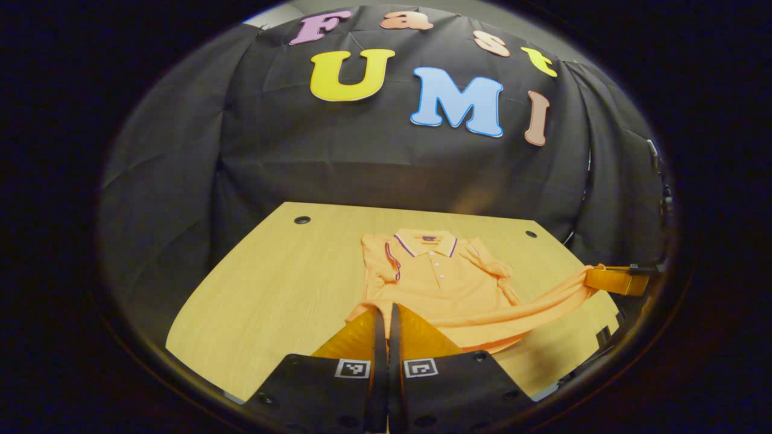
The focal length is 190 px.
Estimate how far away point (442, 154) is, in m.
0.647
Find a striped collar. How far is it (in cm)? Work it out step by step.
Pixel: (408, 235)
Endpoints: (399, 242), (456, 245)
Span in the image = √((456 - 399)² + (245 - 242)²) = 57 px
Physical span ≈ 16.3 cm
Distance = focal length · physical span / span in the image = 190 · 16.3 / 57 = 54.3 cm
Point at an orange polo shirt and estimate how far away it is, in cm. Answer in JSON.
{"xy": [432, 272], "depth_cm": 42.1}
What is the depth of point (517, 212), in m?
0.702
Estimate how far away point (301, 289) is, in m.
0.344
